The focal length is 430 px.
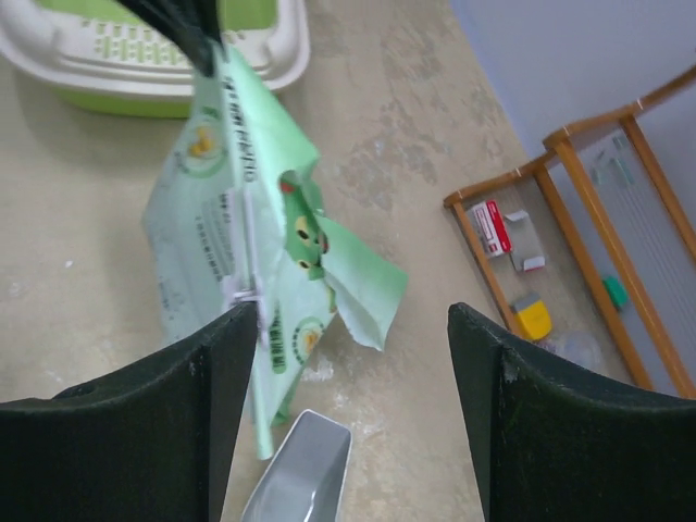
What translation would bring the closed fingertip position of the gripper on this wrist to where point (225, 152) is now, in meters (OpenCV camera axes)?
(-0.086, -0.092, 0.136)

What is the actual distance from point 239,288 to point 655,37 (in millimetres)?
533

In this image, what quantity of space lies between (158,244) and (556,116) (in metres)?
0.55

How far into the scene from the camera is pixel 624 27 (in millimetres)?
496

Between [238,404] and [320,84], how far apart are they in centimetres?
50.0

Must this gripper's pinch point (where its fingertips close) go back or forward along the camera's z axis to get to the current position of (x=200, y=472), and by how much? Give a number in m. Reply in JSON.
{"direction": "back", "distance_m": 0.053}

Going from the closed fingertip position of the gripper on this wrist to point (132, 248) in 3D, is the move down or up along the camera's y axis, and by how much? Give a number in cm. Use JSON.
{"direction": "up", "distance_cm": 3.3}

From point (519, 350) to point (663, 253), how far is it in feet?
1.57

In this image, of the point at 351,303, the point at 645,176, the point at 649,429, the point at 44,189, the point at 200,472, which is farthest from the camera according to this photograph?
the point at 645,176

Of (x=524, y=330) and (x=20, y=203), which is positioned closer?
(x=20, y=203)

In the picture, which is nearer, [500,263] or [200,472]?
[200,472]

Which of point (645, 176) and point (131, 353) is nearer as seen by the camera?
point (131, 353)

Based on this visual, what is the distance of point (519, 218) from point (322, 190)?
26.3cm

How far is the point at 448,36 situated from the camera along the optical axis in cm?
65.9

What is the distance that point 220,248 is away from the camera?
0.28 metres

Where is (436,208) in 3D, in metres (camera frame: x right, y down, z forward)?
(0.105, -0.076, 0.554)

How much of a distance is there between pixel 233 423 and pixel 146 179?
382 mm

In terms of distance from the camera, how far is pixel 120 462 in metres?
0.06

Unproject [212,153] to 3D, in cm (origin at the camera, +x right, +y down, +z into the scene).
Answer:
(-9.8, -7.7, 29.1)

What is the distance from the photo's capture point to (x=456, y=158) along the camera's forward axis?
59.1 cm

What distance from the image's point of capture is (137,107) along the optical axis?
415 mm

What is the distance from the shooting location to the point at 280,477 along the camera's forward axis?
39.6cm

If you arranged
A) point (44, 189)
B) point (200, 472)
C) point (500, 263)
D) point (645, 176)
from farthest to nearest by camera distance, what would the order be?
point (500, 263), point (645, 176), point (44, 189), point (200, 472)

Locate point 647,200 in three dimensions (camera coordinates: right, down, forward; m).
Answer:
(0.327, -0.074, 0.473)

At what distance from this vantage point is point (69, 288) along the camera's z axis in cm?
38.0

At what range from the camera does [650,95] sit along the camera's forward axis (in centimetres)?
43.9

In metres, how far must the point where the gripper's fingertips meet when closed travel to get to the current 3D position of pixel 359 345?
0.32
